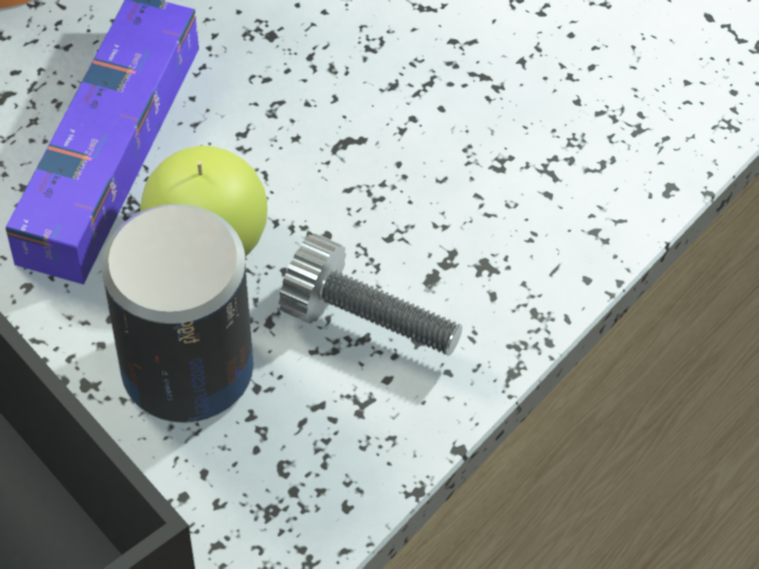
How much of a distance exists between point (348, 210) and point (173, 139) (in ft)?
0.39

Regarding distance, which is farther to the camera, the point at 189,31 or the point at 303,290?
the point at 189,31

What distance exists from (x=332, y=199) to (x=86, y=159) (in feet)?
0.48

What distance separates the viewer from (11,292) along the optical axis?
1.21m

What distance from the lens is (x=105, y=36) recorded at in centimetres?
126.2

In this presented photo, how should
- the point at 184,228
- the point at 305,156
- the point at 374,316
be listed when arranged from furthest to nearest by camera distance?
1. the point at 305,156
2. the point at 374,316
3. the point at 184,228

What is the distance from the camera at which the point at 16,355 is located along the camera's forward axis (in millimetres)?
1046

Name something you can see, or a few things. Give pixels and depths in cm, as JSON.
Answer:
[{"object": "can", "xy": [179, 312], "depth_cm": 106.8}, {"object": "bolt", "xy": [329, 285], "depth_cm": 117.2}]

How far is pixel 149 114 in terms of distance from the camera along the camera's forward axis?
1242 mm

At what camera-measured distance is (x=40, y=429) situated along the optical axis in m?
1.10

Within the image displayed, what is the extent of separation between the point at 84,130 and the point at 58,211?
5.9 centimetres

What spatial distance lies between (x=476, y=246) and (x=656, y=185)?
11.6cm

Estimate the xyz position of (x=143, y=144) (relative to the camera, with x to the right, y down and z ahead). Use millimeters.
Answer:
(-139, -83, 1247)

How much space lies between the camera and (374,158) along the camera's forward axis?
1.26 meters

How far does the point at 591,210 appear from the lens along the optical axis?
124.0cm

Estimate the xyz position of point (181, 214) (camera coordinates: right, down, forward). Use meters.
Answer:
(-0.103, -0.036, 1.101)

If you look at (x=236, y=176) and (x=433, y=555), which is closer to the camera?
(x=236, y=176)

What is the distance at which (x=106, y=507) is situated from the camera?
1.08 meters
